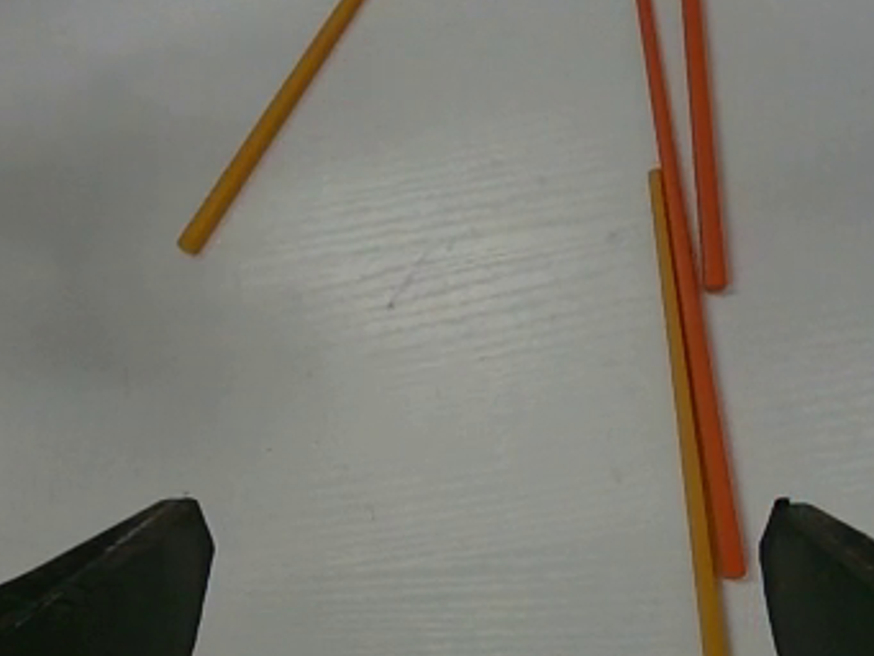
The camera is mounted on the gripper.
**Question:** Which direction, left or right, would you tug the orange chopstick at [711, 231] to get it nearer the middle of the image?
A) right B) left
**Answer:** B

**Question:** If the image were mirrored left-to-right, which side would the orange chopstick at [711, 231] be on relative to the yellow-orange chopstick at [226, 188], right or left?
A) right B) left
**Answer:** B

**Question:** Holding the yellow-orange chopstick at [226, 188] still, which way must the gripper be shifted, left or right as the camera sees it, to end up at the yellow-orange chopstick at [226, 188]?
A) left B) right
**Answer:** A

